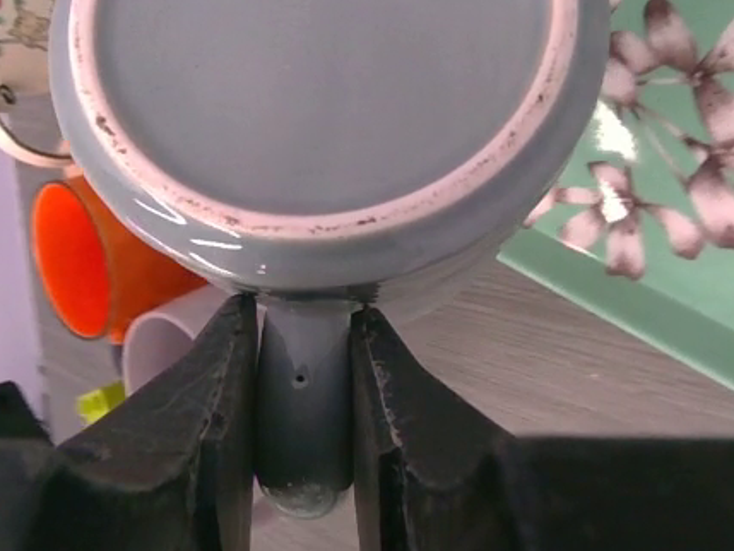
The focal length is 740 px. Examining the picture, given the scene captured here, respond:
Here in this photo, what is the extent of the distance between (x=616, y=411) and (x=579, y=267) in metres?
0.059

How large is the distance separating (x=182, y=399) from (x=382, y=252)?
4.1 cm

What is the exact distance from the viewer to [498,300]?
317mm

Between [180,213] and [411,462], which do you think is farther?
[180,213]

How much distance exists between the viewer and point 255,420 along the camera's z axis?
12.7 centimetres

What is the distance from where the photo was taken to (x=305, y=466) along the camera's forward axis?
12.5cm

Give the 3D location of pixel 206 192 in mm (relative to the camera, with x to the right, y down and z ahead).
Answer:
(-26, -13, 118)

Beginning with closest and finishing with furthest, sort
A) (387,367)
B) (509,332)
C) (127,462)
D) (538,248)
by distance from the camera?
(127,462) → (387,367) → (538,248) → (509,332)

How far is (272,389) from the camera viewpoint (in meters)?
0.126

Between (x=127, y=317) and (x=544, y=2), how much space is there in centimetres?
30.6

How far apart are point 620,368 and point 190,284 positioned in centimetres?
22.7

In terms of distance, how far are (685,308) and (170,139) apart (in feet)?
0.666

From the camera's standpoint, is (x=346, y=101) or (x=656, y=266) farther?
(x=656, y=266)

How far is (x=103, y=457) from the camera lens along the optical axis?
7.2 cm

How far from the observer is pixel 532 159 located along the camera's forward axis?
11.9cm

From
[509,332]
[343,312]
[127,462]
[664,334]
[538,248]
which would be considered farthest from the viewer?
[509,332]

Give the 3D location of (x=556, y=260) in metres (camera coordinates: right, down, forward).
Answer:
(0.071, -0.006, 0.285)

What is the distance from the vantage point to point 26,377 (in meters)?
0.737

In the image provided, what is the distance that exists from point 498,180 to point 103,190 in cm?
6.6

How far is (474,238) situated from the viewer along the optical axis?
4.75 inches

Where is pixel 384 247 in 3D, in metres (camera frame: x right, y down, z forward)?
(0.003, -0.005, 0.117)

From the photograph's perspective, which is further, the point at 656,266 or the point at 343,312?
the point at 656,266

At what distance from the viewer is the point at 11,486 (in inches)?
1.45
